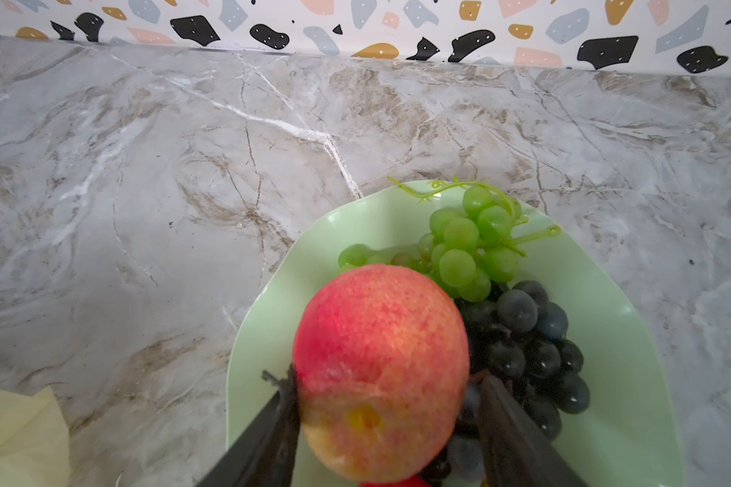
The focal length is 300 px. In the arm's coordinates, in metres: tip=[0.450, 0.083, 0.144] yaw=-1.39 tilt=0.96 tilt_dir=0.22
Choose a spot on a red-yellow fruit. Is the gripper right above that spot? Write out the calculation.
Red-yellow fruit: at (377, 351)
Spot straight below the gripper: (392, 394)
Offset right in the image ≈ -0.003 m
Offset up in the image ≈ 0.010 m
Image right, in the arm's axes = (cos(yaw), sin(yaw)) = (cos(-1.39), sin(-1.39)) = (0.180, -0.984)
Image up, in the arm's axes = (-sin(yaw), cos(yaw)) = (0.984, 0.180)
Move = offset right × image right + offset up × image up = -0.003 × (0.180, -0.984) + 0.010 × (0.984, 0.180) = (0.009, 0.005) m
Goal = tip + move = (0.450, 0.083) + (0.009, 0.005) = (0.459, 0.088) m
Length of the move = √(0.009² + 0.005²) = 0.010 m
Lined up (within 0.02 m)? 0.010 < 0.02, so yes
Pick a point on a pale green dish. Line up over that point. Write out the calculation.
Pale green dish: at (616, 351)
Spot straight below the gripper: (392, 394)
Offset right in the image ≈ 0.121 m
Offset up in the image ≈ 0.022 m
Image right, in the arm's axes = (cos(yaw), sin(yaw)) = (cos(-1.39), sin(-1.39)) = (0.180, -0.984)
Image up, in the arm's axes = (-sin(yaw), cos(yaw)) = (0.984, 0.180)
Move = offset right × image right + offset up × image up = 0.121 × (0.180, -0.984) + 0.022 × (0.984, 0.180) = (0.043, -0.115) m
Goal = tip + move = (0.450, 0.083) + (0.043, -0.115) = (0.493, -0.032) m
Length of the move = √(0.043² + (-0.115)²) = 0.123 m
Lined up before moving (within 0.02 m)? 0.123 ≥ 0.02, so no
